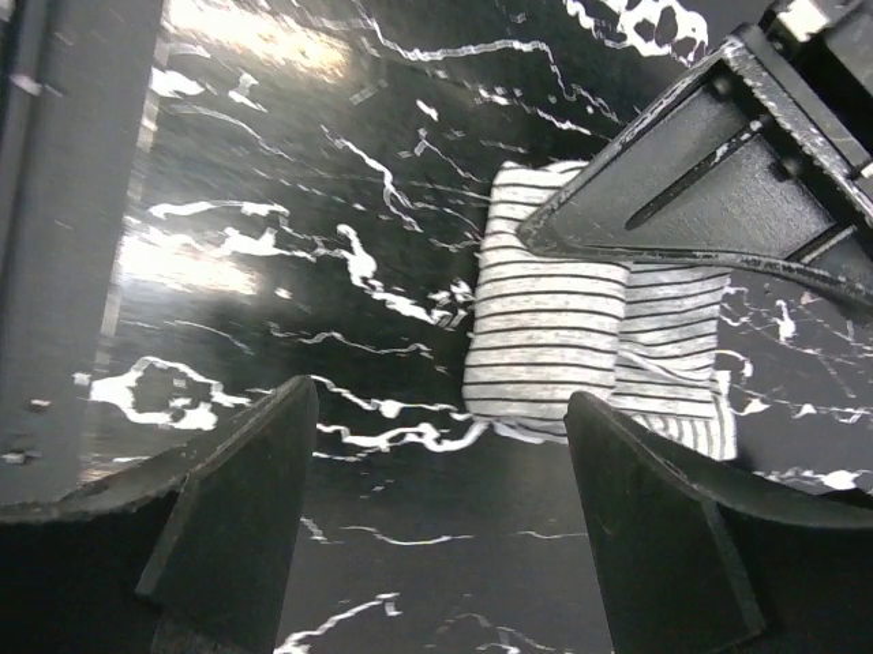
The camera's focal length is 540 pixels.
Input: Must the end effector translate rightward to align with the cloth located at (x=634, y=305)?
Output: Yes
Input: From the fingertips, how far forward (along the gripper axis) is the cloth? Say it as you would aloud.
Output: Six centimetres
